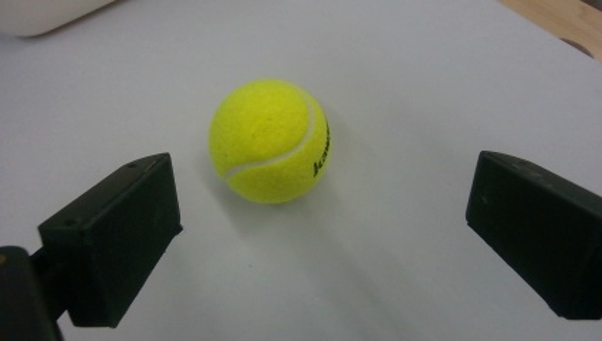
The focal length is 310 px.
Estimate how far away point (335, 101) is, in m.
0.226
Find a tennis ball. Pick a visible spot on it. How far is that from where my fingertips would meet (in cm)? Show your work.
Where the fingertips would meet: pixel (324, 188), depth: about 11.2 cm
Tennis ball: pixel (269, 131), depth: about 14.1 cm
Forward = object depth - fingertip depth = 14.1 - 11.2 = 2.9 cm
Right of the fingertips: about -2.3 cm
Down from the fingertips: about -2.4 cm
Total distance = sqrt(forward^2 + right^2 + down^2) = sqrt(2.9^2 + (-2.3)^2 + (-2.4)^2) = 4.4 cm
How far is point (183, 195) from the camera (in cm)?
19.3
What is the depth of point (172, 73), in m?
0.238
